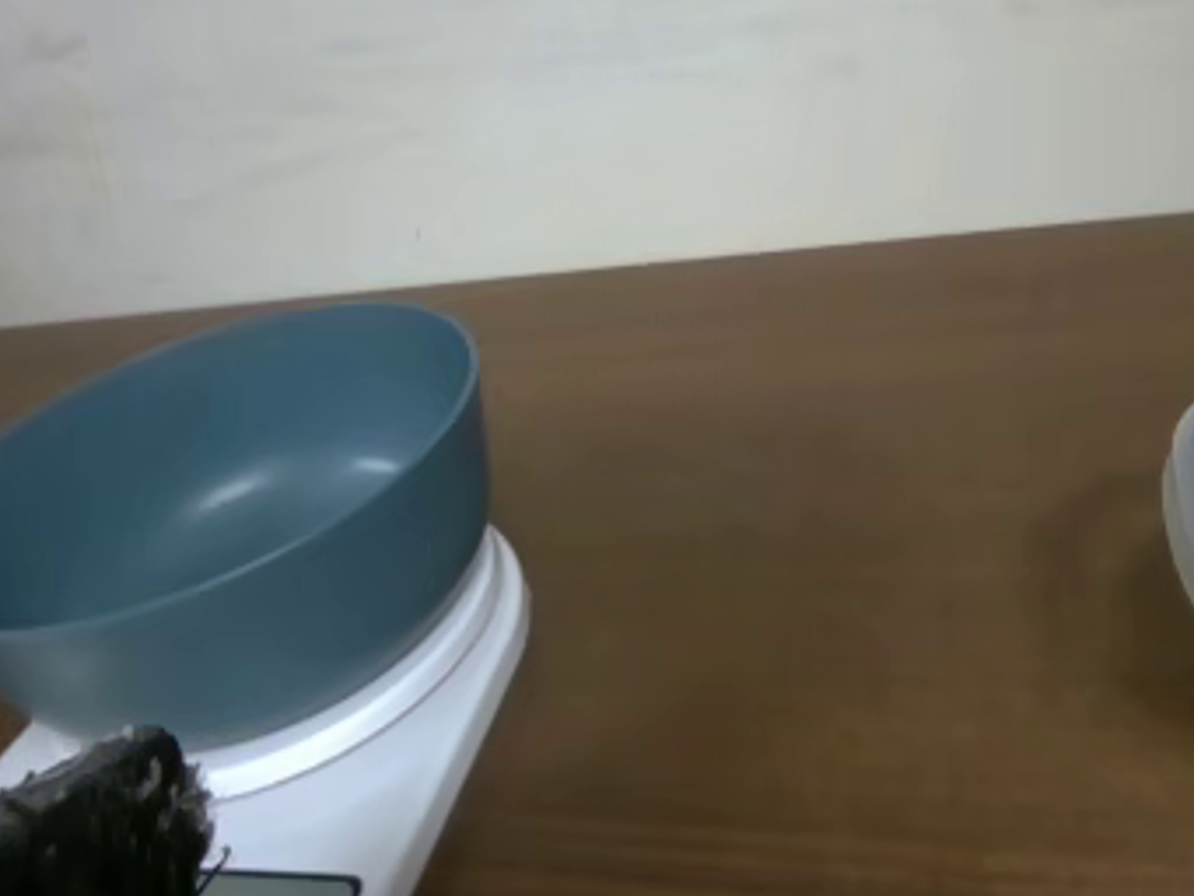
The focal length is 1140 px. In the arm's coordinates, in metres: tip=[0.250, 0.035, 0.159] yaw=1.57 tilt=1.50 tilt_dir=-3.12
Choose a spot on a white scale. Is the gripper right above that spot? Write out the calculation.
White scale: at (334, 789)
Going straight down, the gripper lands: below the image
Gap right in the image ≈ -0.146 m
Gap up in the image ≈ 0.149 m
Image right, in the arm's axes = (cos(yaw), sin(yaw)) = (cos(1.57), sin(1.57)) = (0.001, 1.000)
Image up, in the arm's axes = (-sin(yaw), cos(yaw)) = (-1.000, 0.001)
Move = gap right × image right + gap up × image up = -0.146 × (0.001, 1.000) + 0.149 × (-1.000, 0.001) = (-0.149, -0.146) m
Target = tip + move = (0.250, 0.035) + (-0.149, -0.146) = (0.101, -0.111) m
Length of the move = √((-0.149)² + (-0.146)²) = 0.209 m
Lined up (within 0.02 m)? 0.209 ≥ 0.02, so no
